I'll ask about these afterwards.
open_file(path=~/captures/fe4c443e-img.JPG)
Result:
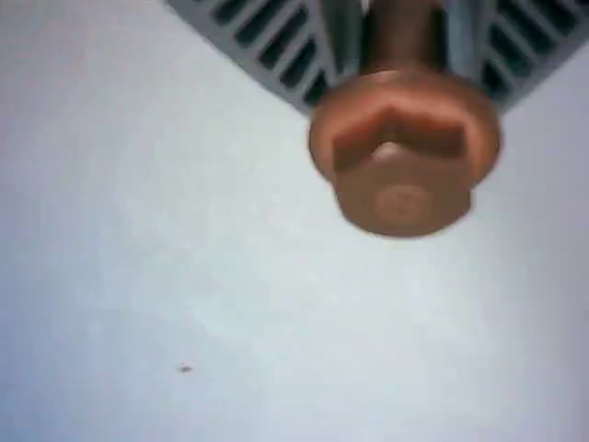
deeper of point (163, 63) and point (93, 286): Point (93, 286)
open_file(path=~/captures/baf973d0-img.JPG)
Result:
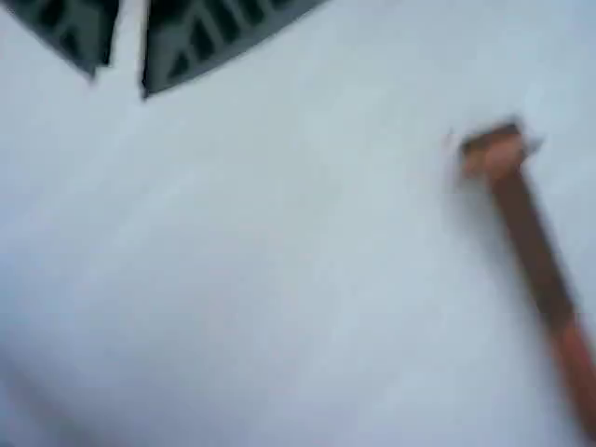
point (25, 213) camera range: 23.1 centimeters
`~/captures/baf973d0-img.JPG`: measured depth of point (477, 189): 24.4 centimeters
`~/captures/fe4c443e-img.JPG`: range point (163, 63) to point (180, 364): 18.0 centimeters
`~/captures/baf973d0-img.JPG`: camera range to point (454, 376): 25.3 centimeters
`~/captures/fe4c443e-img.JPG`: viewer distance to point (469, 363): 23.5 centimeters
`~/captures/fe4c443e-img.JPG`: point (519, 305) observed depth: 21.8 centimeters
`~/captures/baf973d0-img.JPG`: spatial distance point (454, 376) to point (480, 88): 16.8 centimeters
